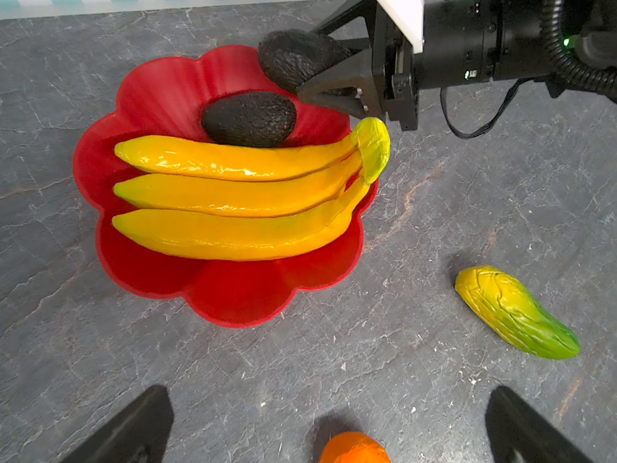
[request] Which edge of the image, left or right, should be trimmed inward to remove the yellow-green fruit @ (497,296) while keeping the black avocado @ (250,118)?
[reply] Right.
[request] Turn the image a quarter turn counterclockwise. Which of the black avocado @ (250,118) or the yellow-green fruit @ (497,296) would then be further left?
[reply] The black avocado.
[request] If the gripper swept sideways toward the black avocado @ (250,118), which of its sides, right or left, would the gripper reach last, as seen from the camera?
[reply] Left.
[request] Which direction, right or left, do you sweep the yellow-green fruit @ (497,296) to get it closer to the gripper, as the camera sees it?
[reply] Left.
